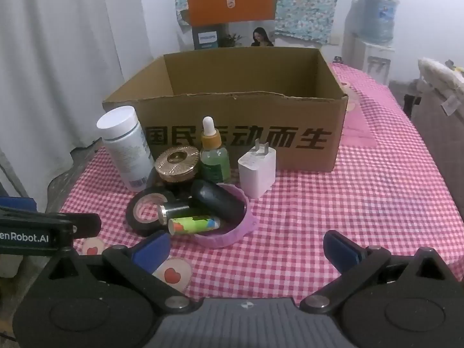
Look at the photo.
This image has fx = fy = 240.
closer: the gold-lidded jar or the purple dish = purple dish
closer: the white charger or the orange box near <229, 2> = white charger
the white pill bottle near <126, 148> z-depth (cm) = 25.4
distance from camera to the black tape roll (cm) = 25.9
